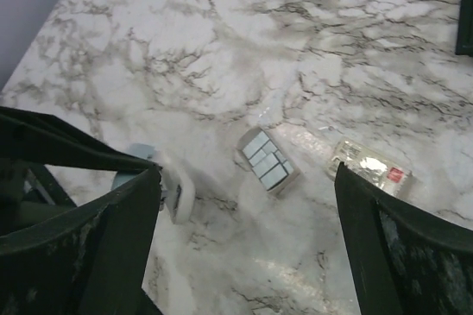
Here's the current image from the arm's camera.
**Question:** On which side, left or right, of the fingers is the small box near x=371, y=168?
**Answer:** Right.

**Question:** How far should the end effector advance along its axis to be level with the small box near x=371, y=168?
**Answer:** About 0.051 m.

